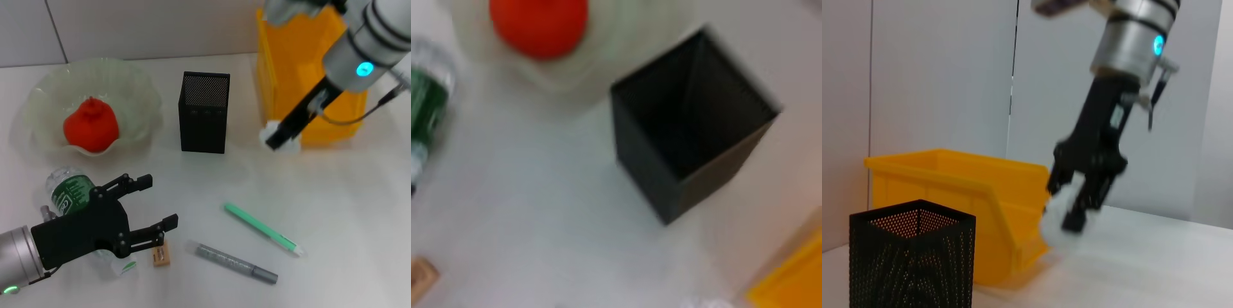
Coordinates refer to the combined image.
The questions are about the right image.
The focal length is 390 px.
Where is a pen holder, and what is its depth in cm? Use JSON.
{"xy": [912, 257], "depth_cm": 27.3}
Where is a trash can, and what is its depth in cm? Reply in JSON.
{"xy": [963, 200], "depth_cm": 41.8}
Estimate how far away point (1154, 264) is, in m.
0.529
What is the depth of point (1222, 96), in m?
2.078
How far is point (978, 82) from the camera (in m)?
0.741
